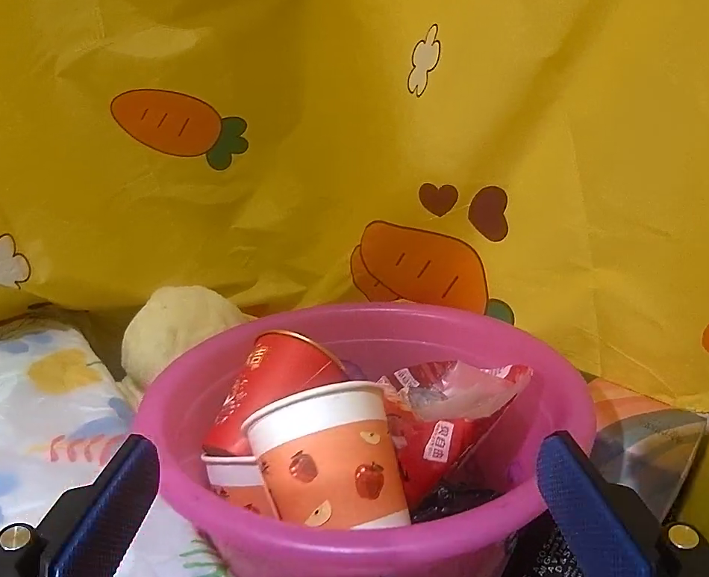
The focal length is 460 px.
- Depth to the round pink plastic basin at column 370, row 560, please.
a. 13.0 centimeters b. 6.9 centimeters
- a
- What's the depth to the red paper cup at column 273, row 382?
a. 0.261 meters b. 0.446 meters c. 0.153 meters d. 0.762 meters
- a
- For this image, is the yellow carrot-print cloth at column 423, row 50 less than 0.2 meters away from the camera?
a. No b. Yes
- a
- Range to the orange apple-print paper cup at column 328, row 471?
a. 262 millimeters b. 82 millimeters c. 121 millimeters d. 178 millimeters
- d
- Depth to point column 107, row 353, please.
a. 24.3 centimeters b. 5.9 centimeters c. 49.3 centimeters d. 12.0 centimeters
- c
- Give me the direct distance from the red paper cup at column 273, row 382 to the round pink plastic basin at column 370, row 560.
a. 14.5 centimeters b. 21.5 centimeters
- a
